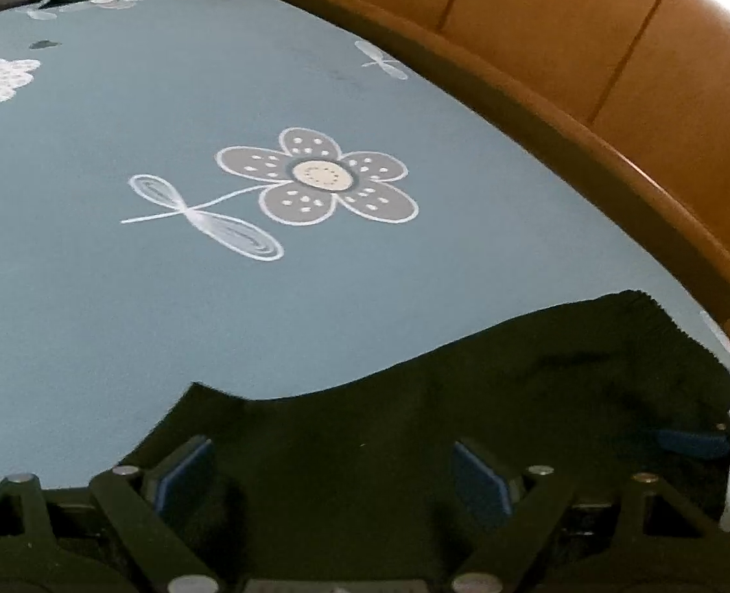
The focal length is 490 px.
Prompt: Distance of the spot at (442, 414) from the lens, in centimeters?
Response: 22.5cm or so.

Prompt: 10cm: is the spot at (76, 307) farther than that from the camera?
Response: yes

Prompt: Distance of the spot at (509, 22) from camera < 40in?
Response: yes

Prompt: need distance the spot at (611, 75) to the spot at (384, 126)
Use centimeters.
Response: Around 27.8cm.

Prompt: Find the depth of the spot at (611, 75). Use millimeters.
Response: Approximately 463mm.

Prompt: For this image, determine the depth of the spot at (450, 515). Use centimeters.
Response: Somewhere near 19.4cm.

